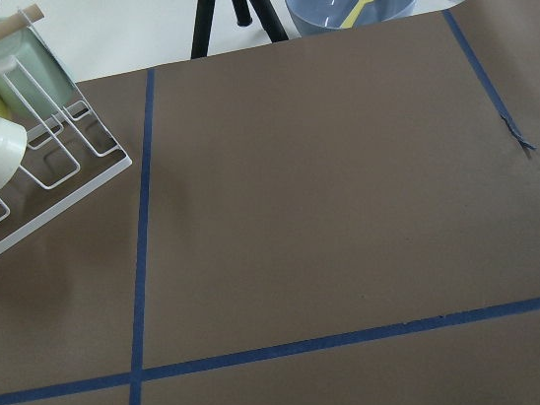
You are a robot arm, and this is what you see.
Q: nearer the camera? the spot at (67, 230) or the spot at (240, 378)
Reply in plain English.
A: Pretty sure it's the spot at (240, 378).
Q: Check if the spot at (324, 71) is closer to camera than the spot at (61, 74).
A: no
Q: Which sits in front relative to the camera, the spot at (214, 137) or the spot at (479, 214)? Reply in plain English.
A: That would be the spot at (479, 214).
Q: Please compute the straight-line distance between the spot at (74, 255) and the spot at (67, 230). Reply in plain English.
A: About 3.5 cm.
